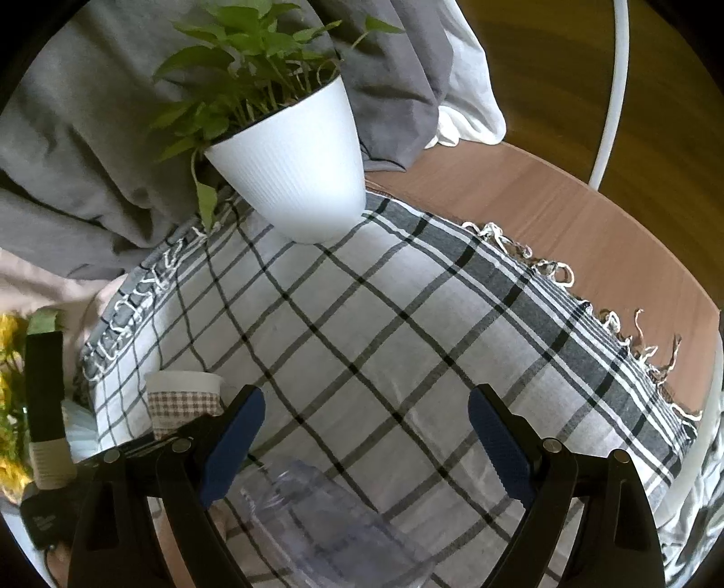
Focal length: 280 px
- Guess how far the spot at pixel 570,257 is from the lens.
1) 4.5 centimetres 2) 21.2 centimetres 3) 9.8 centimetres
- 2) 21.2 centimetres
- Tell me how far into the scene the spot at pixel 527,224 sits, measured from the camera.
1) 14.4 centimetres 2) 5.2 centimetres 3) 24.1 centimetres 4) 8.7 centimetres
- 3) 24.1 centimetres
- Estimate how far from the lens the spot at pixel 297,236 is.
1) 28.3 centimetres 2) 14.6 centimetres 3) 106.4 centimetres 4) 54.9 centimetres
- 1) 28.3 centimetres
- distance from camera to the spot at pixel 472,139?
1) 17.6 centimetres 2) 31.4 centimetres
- 2) 31.4 centimetres
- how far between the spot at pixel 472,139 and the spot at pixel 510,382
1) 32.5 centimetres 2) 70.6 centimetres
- 1) 32.5 centimetres
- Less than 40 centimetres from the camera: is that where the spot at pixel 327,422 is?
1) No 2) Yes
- 2) Yes
